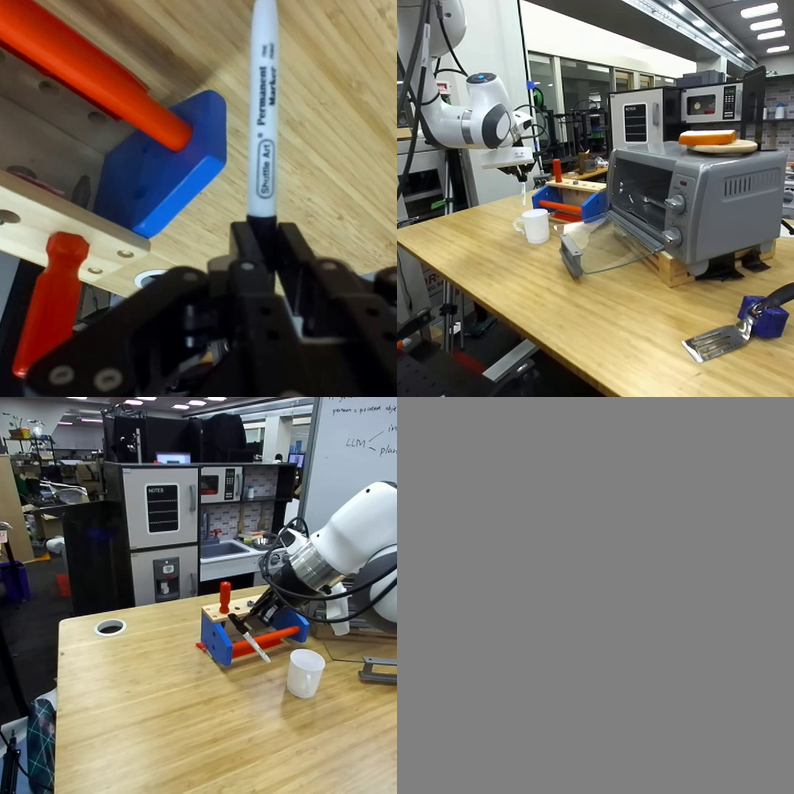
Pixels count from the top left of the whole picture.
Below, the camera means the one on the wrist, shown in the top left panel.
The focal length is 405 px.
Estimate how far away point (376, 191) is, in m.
0.393
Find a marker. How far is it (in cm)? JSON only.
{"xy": [263, 121], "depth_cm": 16.4}
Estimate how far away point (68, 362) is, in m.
0.086
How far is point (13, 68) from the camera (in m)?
0.278
